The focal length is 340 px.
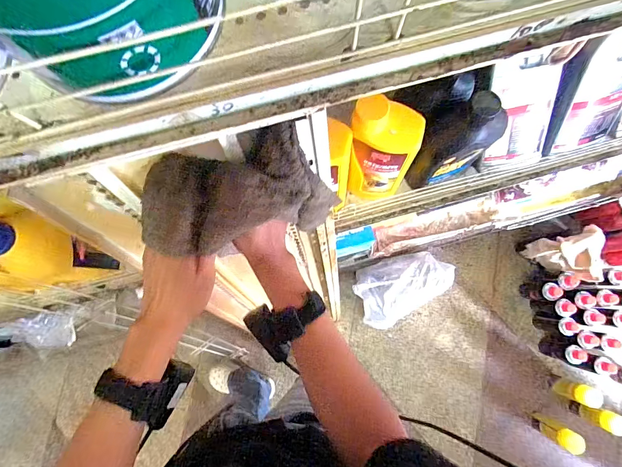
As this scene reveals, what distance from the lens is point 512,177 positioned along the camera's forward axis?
2.108 feet

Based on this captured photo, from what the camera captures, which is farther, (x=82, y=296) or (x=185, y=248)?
(x=82, y=296)

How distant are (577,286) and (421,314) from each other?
56.5 centimetres

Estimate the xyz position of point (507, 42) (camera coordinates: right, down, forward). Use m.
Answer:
(0.148, -0.143, 0.257)

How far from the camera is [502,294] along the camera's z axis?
4.738 ft

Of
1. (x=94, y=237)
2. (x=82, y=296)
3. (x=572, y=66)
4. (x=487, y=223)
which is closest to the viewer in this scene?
(x=94, y=237)

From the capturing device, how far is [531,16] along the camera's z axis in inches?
9.27

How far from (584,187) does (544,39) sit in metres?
1.35

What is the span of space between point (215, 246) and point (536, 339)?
1503 millimetres

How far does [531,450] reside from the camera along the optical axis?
1.38 meters

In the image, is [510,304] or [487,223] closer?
[487,223]

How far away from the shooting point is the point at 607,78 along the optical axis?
521mm

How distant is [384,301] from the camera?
1181mm

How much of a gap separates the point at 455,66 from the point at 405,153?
18.8 cm

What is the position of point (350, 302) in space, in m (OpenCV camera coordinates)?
(0.164, 0.285, 1.417)

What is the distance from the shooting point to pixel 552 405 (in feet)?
4.43

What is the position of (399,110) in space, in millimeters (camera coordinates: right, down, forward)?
(106, -147, 409)

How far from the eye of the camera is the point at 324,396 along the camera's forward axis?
0.38 meters

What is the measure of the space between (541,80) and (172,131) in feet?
1.81

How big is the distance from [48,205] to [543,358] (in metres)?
1.65

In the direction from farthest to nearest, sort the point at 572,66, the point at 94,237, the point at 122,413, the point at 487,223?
the point at 487,223, the point at 572,66, the point at 94,237, the point at 122,413

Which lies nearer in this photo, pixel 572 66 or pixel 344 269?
pixel 572 66

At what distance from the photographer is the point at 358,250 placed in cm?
123.2
